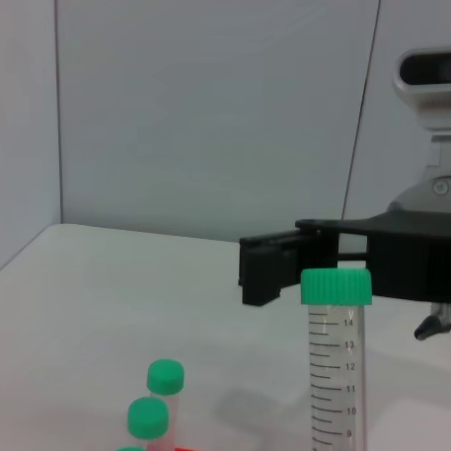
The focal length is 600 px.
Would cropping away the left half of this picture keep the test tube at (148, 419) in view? no
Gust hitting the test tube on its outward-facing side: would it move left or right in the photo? right
